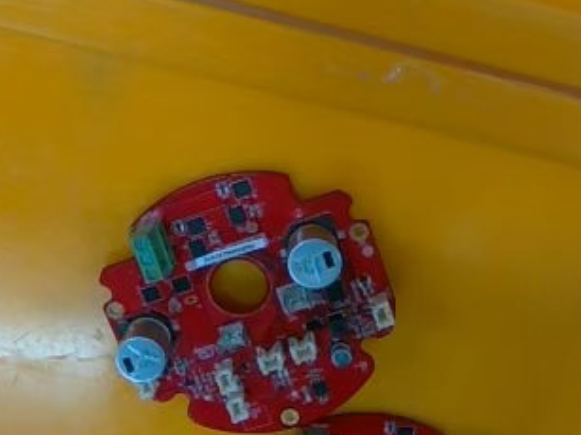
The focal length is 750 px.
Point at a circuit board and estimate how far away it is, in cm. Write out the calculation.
Location: (163, 314)
Endpoints: (113, 333), (385, 272)
Size in the image = sqrt((385 - 113)**2 + (333 - 272)**2) = 279 px
Actual size ~ 9.2 cm
Depth = focal length * actual size / size in the image = 750 * 9.2 / 279 = 24.7 cm
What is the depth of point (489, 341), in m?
0.255
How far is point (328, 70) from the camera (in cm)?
15.7
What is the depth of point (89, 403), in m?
0.272
